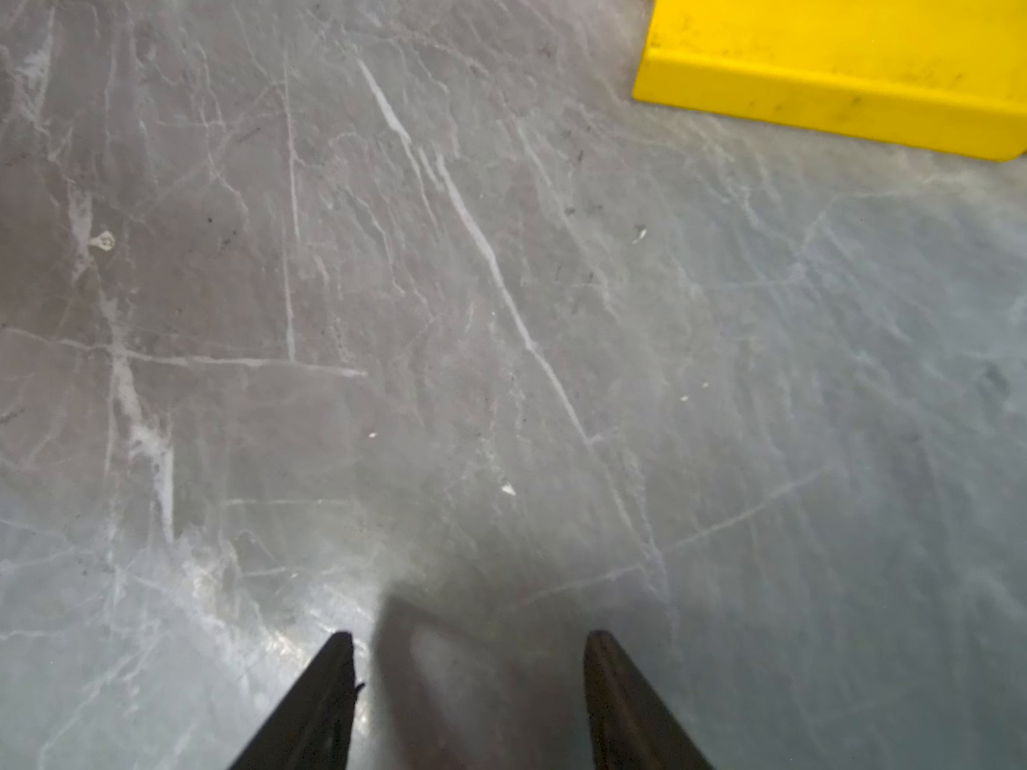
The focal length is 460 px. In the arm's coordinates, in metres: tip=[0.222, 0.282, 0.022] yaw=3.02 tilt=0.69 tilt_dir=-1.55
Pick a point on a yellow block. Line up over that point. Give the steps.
Yellow block: at (942, 74)
Going straight down, the gripper lands at: (477, 643)
Error right in the image: about 0.106 m
Error up in the image: about 0.118 m
Image right, in the arm's axes = (cos(yaw), sin(yaw)) = (cos(3.02), sin(3.02)) = (-0.993, 0.121)
Image up, in the arm's axes = (-sin(yaw), cos(yaw)) = (-0.121, -0.993)
Move = error right * image right + error up * image up = 0.106 * (-0.993, 0.121) + 0.118 * (-0.121, -0.993) = (-0.120, -0.104) m
Target = tip + move = (0.222, 0.282) + (-0.120, -0.104) = (0.102, 0.178) m
Distance to move = sqrt((-0.120)^2 + (-0.104)^2) = 0.159 m
Lined up before the move (within 0.02 m)? 0.159 >= 0.02, so no
